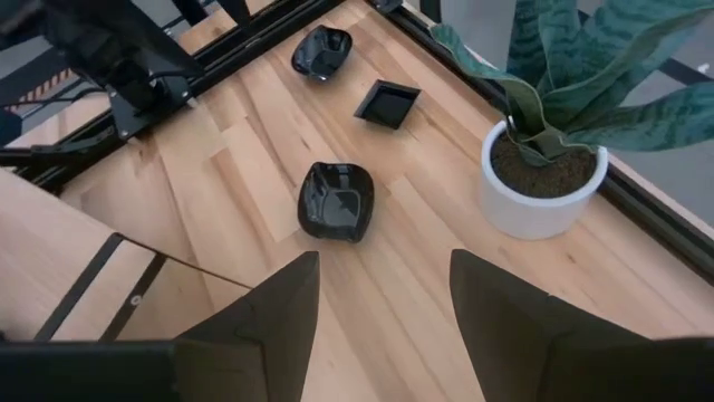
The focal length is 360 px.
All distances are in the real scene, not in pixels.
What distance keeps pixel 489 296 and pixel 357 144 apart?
372 mm

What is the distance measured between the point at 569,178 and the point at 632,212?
0.300 feet

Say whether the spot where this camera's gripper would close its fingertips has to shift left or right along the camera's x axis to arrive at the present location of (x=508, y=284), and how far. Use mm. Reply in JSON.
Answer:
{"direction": "right", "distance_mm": 24}

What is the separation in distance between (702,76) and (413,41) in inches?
53.59

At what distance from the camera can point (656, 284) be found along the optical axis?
29.5cm

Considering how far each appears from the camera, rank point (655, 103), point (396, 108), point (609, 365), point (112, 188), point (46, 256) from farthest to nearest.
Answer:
1. point (112, 188)
2. point (396, 108)
3. point (46, 256)
4. point (655, 103)
5. point (609, 365)

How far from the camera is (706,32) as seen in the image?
130.9cm

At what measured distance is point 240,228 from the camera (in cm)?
43.0

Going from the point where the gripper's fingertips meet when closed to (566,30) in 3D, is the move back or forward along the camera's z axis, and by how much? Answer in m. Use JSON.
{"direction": "forward", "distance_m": 0.109}

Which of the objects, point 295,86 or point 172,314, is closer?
point 172,314

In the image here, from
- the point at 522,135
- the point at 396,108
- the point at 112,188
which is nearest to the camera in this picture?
the point at 522,135

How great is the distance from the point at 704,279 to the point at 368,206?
0.284 meters

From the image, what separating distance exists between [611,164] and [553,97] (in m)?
0.165

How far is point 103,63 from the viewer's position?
1.498 ft

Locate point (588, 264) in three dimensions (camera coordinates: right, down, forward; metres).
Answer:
(0.206, 0.053, 0.315)

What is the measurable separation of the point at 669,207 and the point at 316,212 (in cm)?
31.5

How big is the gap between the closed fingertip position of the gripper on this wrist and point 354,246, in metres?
0.274

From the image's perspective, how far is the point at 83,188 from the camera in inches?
21.29

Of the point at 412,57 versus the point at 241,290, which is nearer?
the point at 241,290

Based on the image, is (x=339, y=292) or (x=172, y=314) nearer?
(x=339, y=292)

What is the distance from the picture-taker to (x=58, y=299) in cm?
26.2

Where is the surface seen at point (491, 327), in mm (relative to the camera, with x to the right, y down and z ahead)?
(31, 28, 81)

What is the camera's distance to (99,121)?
57.3 centimetres

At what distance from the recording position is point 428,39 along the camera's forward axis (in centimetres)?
47.0

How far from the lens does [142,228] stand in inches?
18.56

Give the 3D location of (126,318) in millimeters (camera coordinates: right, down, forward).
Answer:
(-158, 80, 250)

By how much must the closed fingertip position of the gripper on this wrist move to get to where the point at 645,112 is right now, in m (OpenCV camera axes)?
(0.155, -0.070, 0.094)
